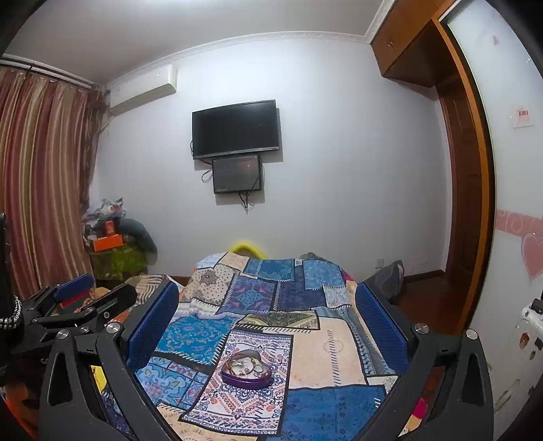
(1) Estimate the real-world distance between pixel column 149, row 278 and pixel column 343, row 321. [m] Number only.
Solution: 1.23
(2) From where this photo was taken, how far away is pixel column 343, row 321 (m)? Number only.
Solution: 0.58
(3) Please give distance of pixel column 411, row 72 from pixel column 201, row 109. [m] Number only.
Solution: 2.00
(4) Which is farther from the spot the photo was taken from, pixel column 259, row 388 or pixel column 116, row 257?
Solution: pixel column 116, row 257
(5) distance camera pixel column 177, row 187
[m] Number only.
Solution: 1.77
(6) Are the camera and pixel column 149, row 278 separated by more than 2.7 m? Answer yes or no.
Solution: no
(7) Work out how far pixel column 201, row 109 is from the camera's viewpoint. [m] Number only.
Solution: 1.63
